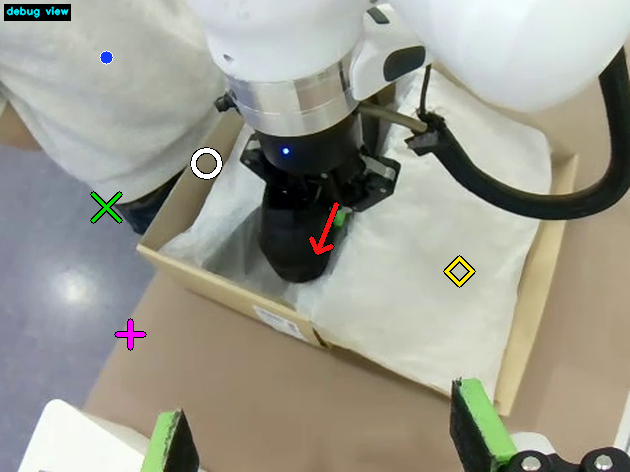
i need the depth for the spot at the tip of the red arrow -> 17.5 in
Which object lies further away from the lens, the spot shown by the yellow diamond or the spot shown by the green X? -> The spot shown by the green X
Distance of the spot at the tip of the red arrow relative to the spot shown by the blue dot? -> 16.7 in
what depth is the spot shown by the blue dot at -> 23.6 in
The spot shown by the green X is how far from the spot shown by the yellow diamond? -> 71.4 in
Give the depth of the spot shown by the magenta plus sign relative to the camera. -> 23.2 in
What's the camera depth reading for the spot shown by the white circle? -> 22.1 in
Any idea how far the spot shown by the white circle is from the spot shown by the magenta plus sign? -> 9.6 in
